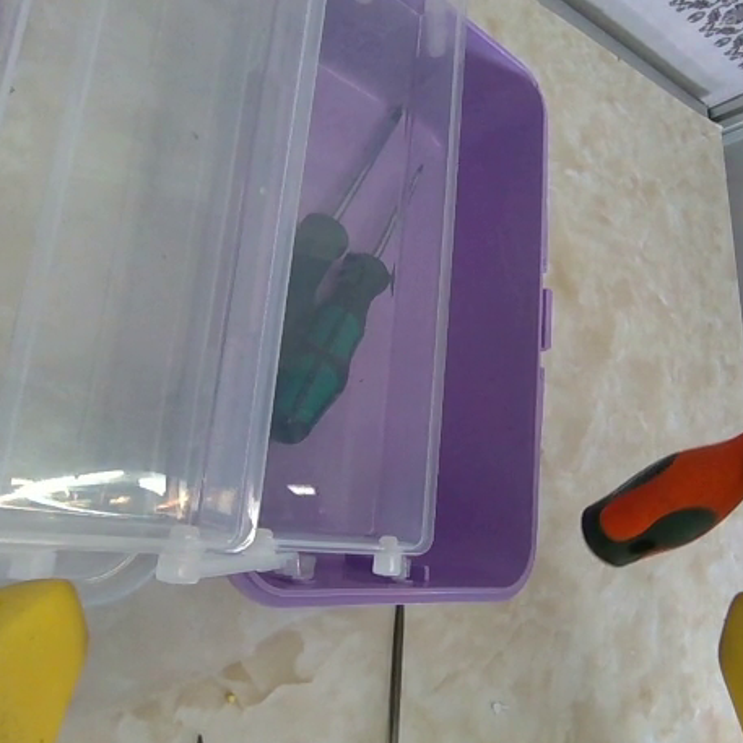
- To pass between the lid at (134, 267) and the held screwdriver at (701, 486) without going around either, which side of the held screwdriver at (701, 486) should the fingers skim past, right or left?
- left
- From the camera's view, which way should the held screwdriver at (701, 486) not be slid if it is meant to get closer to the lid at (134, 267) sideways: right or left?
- right
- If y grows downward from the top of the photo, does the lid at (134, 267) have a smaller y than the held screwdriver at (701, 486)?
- yes
